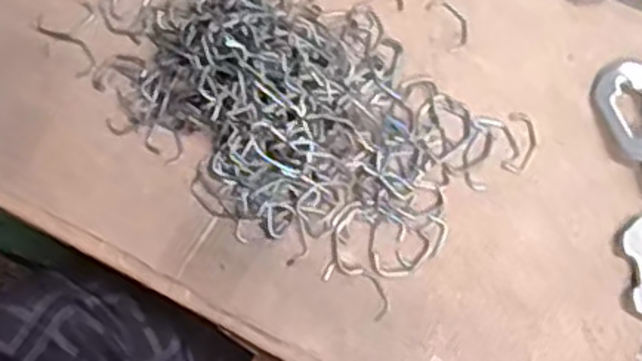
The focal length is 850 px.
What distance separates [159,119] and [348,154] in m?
0.109

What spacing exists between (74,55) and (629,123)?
1.054 ft

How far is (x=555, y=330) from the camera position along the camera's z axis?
1.534 ft

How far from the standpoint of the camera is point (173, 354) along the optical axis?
555 mm

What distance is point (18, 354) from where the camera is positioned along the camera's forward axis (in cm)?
50.9

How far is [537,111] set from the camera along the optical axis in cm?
49.2

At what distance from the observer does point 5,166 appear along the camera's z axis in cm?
47.3

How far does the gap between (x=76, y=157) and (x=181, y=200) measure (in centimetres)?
6.5

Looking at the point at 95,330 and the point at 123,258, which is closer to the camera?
the point at 123,258

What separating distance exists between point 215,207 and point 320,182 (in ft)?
0.198

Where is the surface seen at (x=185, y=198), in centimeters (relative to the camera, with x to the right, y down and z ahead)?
(-7.6, 1.0, 47.4)

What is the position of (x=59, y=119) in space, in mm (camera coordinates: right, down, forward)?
(-150, -35, 480)

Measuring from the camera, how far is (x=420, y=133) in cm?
48.5

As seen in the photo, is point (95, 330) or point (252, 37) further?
point (95, 330)

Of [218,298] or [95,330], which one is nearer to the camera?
[218,298]

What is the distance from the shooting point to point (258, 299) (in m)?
0.464

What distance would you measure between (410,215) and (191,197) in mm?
122

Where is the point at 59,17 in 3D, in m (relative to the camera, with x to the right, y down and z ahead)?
(-0.155, -0.097, 0.492)

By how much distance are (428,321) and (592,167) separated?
0.128 metres

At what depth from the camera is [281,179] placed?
46.9 centimetres

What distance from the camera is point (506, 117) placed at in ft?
1.606
